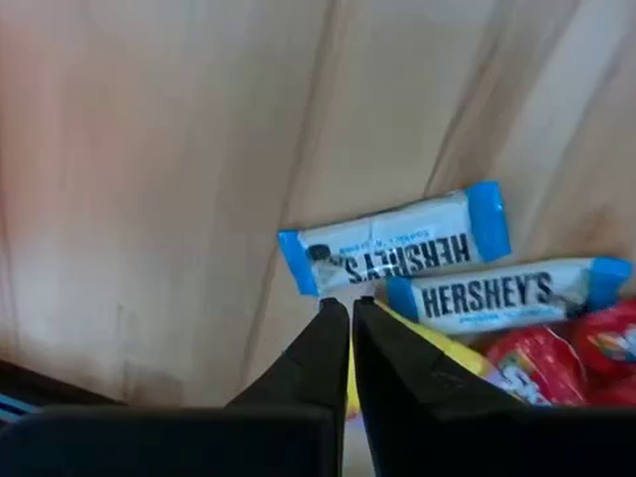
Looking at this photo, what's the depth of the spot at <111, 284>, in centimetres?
22.3 centimetres
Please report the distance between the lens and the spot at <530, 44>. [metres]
0.151 metres
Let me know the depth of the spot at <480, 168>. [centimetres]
16.9 centimetres
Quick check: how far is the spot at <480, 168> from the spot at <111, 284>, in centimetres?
18.7 centimetres
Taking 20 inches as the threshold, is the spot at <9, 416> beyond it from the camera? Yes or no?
no
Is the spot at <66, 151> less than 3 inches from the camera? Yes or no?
no
